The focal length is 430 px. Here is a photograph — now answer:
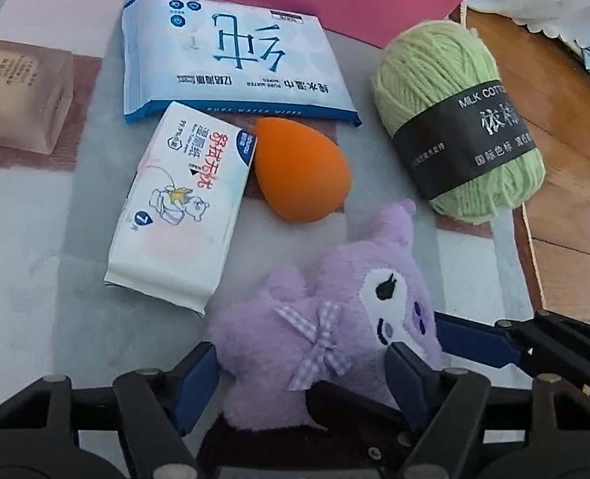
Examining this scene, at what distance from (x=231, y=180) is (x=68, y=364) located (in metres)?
0.096

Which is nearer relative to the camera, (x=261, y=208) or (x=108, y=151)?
(x=108, y=151)

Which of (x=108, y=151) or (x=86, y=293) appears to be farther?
(x=108, y=151)

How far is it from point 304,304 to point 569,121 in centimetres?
46.8

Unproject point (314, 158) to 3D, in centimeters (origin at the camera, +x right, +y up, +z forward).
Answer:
(0.8, 3.4, 17.8)

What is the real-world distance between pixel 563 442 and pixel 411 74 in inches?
7.38

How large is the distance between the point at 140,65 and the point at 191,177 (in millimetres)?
66

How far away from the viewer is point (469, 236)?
25.6 cm

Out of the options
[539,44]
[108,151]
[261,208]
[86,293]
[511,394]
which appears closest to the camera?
[511,394]

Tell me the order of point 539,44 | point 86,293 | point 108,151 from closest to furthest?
point 86,293, point 108,151, point 539,44

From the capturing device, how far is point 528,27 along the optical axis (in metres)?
0.483

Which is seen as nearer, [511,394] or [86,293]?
[511,394]

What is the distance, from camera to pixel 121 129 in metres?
0.178

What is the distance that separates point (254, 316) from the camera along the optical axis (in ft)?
0.498

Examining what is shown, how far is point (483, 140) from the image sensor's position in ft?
0.634

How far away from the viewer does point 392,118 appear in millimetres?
223

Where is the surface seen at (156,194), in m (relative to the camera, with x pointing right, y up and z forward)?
(-0.052, 0.017, 0.154)

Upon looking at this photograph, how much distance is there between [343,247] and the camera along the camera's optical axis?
17.5 cm

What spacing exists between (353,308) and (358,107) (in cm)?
14.0

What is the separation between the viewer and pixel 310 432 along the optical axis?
16.7cm

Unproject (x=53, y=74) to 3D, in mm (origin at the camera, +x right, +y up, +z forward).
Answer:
(-95, 66, 141)

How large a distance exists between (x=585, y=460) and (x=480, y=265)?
214mm

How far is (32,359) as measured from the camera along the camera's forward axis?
0.132m
